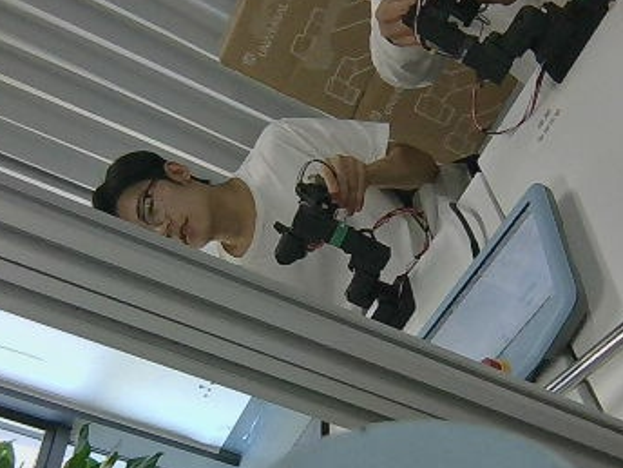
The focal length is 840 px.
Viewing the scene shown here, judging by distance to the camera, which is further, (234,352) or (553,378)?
(553,378)

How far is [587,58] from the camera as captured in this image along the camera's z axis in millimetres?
1016

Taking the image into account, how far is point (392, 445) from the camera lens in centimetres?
13.3

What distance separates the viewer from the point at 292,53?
2.841 metres

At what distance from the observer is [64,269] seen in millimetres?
426

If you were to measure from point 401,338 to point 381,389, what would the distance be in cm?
3.1

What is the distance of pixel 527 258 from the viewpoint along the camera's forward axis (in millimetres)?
900

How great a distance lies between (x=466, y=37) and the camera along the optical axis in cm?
111.7

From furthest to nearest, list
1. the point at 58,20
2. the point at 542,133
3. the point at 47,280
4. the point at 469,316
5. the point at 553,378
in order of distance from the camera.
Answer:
the point at 58,20
the point at 542,133
the point at 469,316
the point at 553,378
the point at 47,280

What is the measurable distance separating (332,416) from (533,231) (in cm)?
49.9

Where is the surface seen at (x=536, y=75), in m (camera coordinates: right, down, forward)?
(0.299, -0.210, 1.127)

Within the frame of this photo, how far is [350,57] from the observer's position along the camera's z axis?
2850 mm

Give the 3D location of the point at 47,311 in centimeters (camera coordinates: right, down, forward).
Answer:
(-13.5, 4.0, 43.9)

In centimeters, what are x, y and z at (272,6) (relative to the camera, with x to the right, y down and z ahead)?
(-12.2, -72.4, 278.2)

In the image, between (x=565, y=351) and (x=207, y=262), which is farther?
(x=565, y=351)

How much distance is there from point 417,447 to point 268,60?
109.62 inches

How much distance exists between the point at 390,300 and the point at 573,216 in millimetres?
371

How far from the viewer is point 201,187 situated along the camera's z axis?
1553 millimetres

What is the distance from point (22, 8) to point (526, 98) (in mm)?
2578

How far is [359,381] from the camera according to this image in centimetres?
47.0

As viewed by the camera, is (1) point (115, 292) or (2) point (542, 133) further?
(2) point (542, 133)

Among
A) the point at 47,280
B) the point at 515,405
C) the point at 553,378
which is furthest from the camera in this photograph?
the point at 553,378

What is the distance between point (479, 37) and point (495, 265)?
37.3cm
